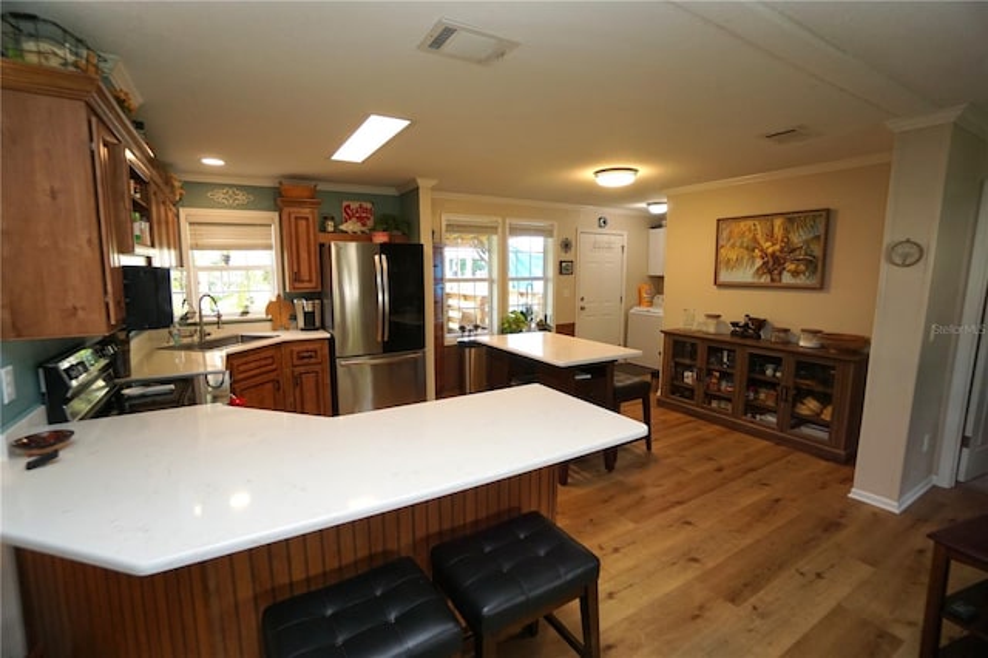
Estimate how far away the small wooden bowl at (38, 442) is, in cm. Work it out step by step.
Edge pixels: (11, 449), (74, 433)
Actual size ≈ 20.4 cm
Size in the image = sqrt((74 - 11)^2 + (449 - 433)^2) = 65 px
Focal length ≈ 450 px
Depth = focal length * actual size / size in the image = 450 * 20.4 / 65 = 141.2 cm
